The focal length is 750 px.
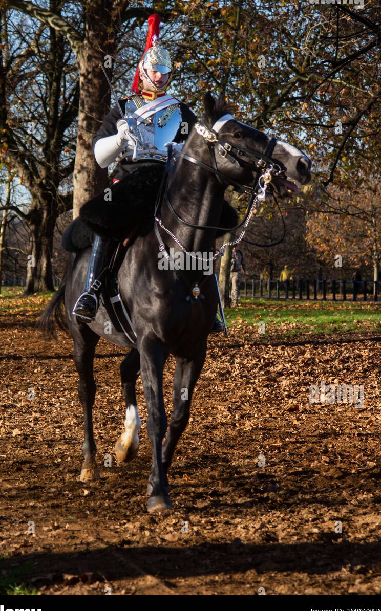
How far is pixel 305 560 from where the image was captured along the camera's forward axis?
462 cm

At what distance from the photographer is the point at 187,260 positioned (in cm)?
581

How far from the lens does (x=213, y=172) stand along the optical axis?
5540mm

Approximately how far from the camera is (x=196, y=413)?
398 inches

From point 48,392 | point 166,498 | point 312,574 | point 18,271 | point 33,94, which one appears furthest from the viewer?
point 18,271

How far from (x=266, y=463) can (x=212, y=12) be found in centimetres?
1233

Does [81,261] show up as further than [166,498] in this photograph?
Yes

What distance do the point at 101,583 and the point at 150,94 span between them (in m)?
4.29

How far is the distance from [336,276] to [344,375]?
4089 centimetres

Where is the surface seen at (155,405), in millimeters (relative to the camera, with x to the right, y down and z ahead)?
(-266, 766, 5810)

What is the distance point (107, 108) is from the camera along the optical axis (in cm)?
1736

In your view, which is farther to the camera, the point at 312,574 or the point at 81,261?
the point at 81,261

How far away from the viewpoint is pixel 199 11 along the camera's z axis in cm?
1658

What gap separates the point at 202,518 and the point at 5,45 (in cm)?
2069

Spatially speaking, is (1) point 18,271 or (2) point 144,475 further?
(1) point 18,271

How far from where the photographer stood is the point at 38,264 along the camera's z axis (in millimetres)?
32265

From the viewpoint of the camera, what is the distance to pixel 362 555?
4687 millimetres

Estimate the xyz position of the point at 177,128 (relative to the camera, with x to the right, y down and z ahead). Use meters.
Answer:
(-0.11, -1.58, 6.67)

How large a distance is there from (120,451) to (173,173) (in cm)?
265

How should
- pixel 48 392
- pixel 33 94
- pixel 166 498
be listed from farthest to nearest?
1. pixel 33 94
2. pixel 48 392
3. pixel 166 498

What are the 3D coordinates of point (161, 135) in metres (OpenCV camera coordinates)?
(-0.26, -1.52, 6.69)

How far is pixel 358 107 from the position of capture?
15654mm

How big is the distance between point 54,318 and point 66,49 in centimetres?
1941
